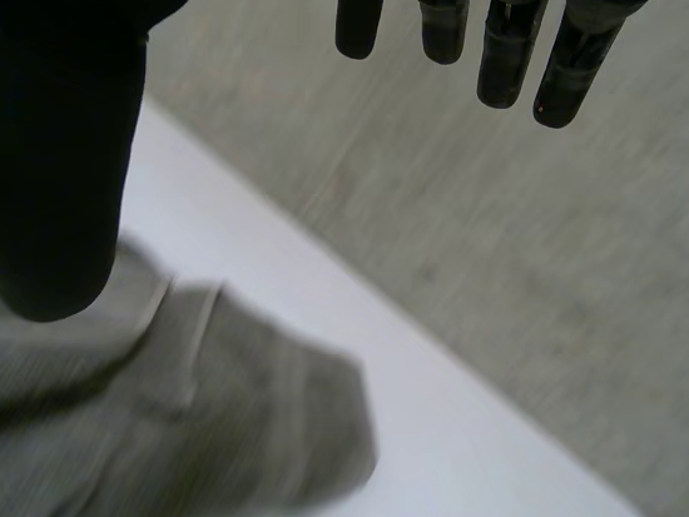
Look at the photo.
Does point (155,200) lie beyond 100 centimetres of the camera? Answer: no
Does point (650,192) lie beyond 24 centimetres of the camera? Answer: yes
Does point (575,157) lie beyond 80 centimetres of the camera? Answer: no
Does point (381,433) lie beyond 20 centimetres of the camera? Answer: yes
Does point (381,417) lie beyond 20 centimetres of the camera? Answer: yes
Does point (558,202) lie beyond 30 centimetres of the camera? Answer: yes
